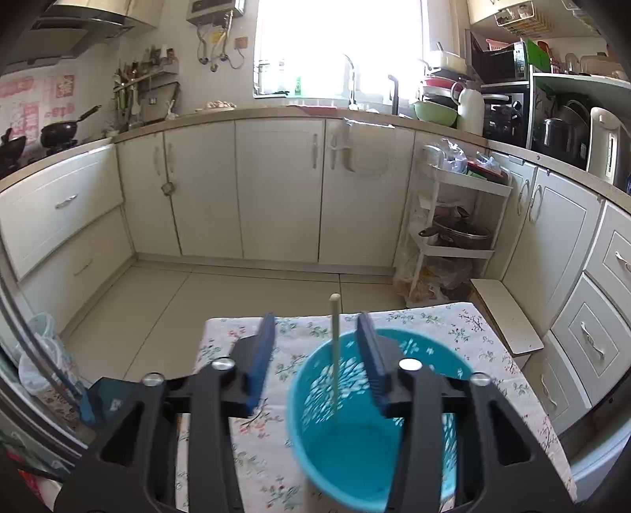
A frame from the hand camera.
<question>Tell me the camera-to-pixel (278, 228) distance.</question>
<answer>1.091 m</answer>
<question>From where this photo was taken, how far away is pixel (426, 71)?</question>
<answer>1.005 m</answer>
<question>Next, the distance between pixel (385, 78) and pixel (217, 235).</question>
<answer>1.377 m</answer>
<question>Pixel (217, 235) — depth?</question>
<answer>1.121 m</answer>
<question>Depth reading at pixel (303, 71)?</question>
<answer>1.184 m</answer>
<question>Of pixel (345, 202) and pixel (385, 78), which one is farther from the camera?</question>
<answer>Pixel (385, 78)</answer>
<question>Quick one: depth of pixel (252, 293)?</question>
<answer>1.085 m</answer>
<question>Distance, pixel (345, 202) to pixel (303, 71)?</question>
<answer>0.953 m</answer>
